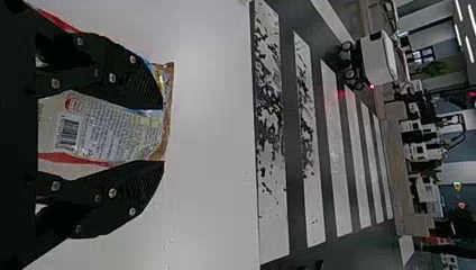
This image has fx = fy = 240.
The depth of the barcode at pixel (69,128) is 25 cm.
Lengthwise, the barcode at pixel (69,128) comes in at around 3 cm.
